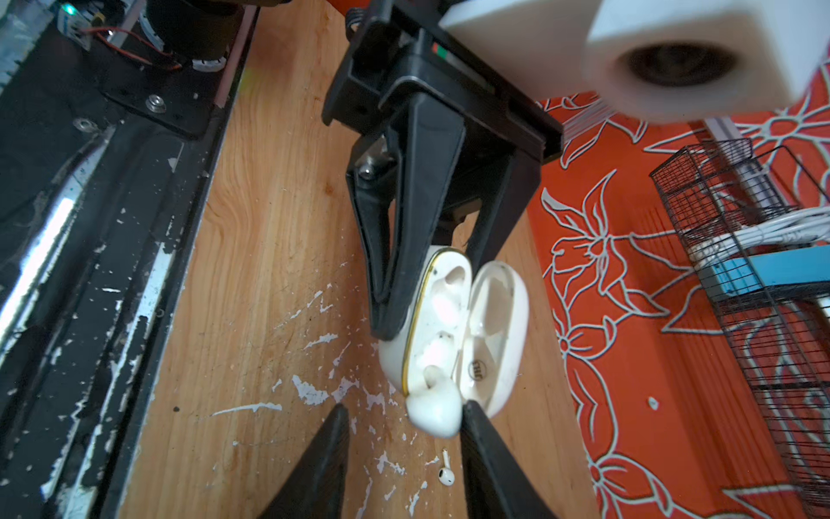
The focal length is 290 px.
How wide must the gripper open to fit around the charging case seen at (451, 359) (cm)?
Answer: That'd be about 3.9cm.
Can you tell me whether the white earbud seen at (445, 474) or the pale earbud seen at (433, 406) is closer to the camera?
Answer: It's the pale earbud.
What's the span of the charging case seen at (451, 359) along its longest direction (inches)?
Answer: Probably 2.3in.
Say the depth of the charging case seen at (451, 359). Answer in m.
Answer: About 0.098m.
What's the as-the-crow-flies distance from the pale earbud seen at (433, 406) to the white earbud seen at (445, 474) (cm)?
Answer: About 31.6cm.
